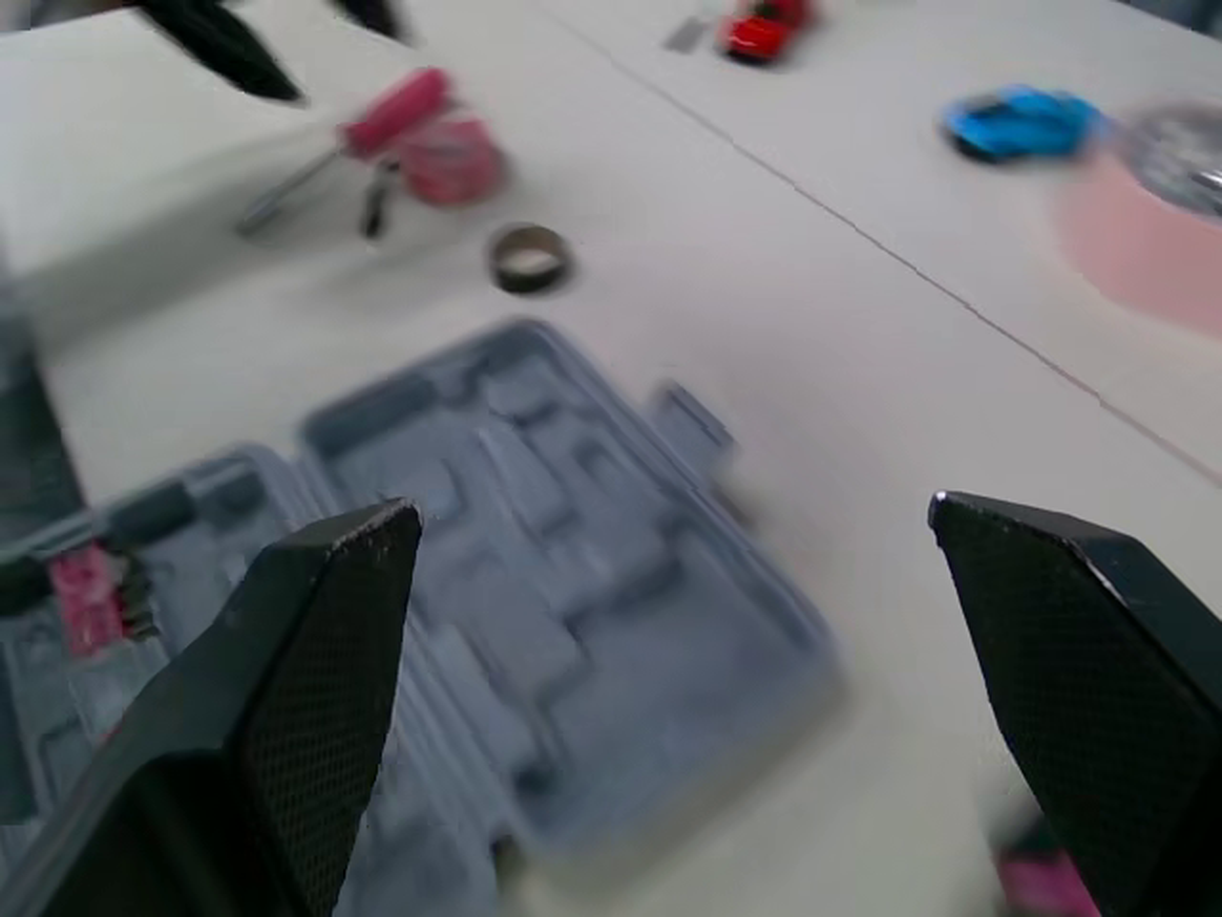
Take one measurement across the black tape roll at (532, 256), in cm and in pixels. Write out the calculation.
Physical span ≈ 4.3 cm
Edge pixels: (490, 271), (566, 246)
Apparent span = √((566 − 490)² + (271 − 246)²) = 80 px
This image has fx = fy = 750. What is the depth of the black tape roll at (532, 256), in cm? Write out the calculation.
Distance = focal length × physical span ÷ apparent span = 750 × 4.3 ÷ 80 = 40.3 cm
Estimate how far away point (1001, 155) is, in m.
0.449
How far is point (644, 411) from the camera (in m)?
0.301
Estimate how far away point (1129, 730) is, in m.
0.065
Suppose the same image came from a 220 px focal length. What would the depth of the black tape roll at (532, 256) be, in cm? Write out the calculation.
Distance = focal length × physical span ÷ apparent span = 220 × 4.3 ÷ 80 = 11.8 cm
